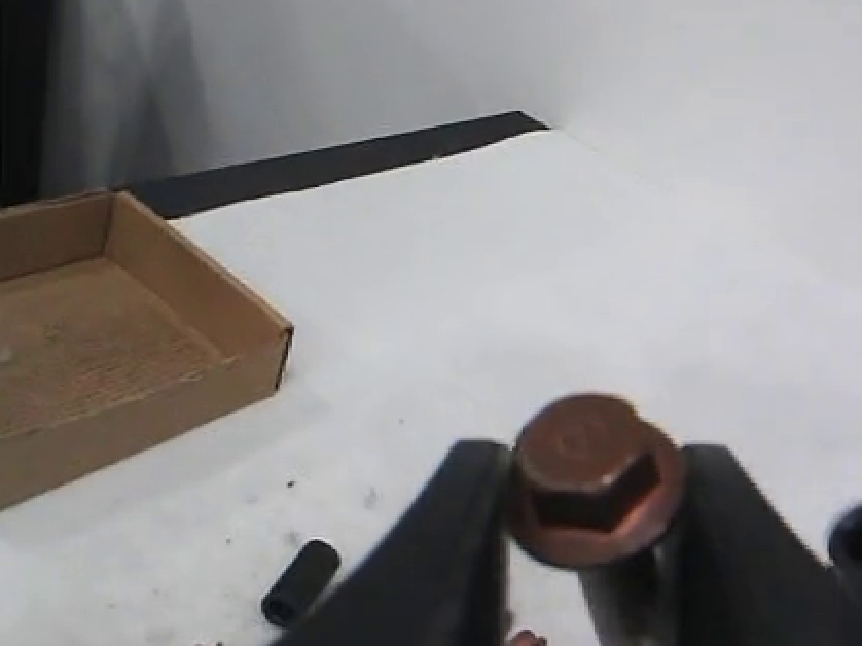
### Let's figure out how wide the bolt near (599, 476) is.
1.8 cm.

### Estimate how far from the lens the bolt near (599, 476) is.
10.1 cm.

